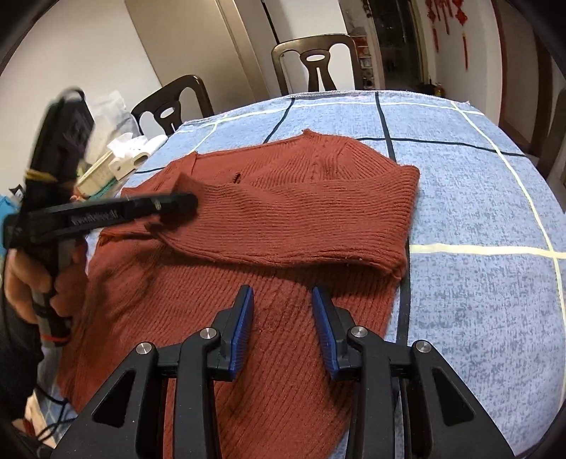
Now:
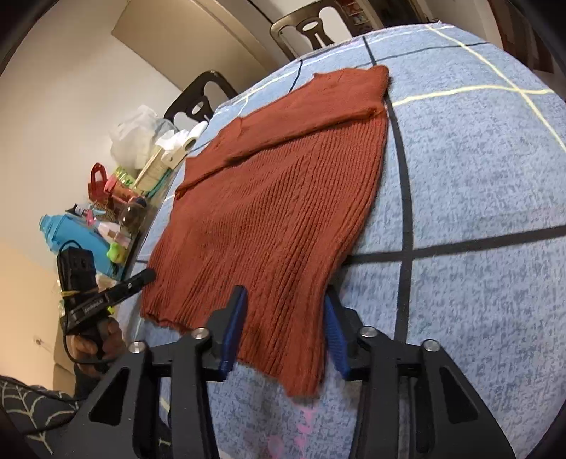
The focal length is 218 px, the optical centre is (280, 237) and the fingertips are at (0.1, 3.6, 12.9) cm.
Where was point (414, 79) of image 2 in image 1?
[444, 201]
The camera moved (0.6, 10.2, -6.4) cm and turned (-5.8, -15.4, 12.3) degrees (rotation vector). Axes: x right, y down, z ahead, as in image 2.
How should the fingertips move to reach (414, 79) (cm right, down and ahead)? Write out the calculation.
Same point in image 1: (444, 201)
Lens distortion: too large to triangulate
Estimated depth ≈ 15.9 cm
Right of the camera ≈ 14.8 cm
Down from the camera ≈ -17.5 cm
From the fingertips = (right, down, depth) - fingertips = (14.8, -17.5, 15.9) - (0.1, 3.6, 12.9) = (14.7, -21.1, 3.0) cm
If I closed now, would that point be between the fingertips? no
